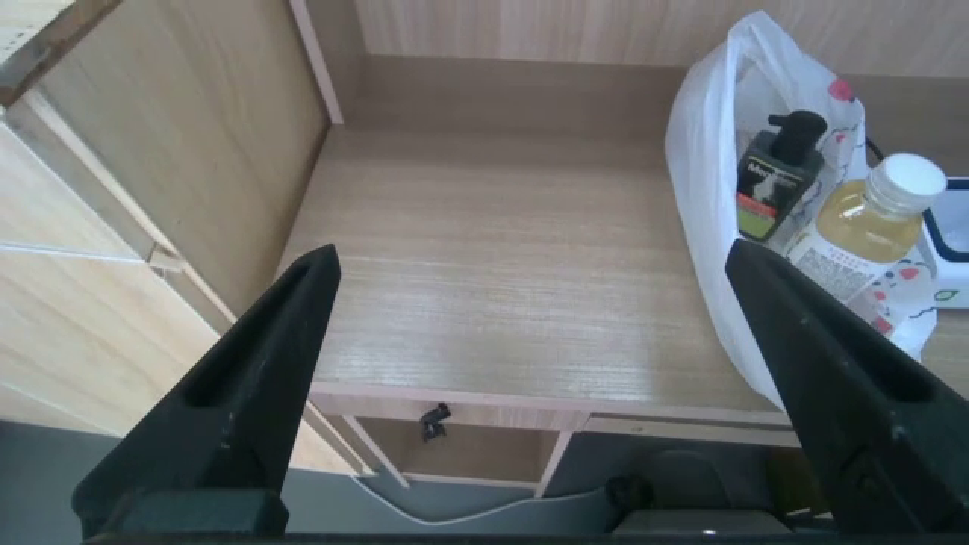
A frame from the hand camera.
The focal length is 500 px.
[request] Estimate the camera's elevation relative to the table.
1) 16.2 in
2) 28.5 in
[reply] 1
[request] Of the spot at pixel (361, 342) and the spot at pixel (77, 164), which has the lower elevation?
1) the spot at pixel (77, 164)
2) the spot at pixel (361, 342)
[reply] 2
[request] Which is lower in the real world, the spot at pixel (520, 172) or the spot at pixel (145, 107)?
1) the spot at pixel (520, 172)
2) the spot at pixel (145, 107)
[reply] 1
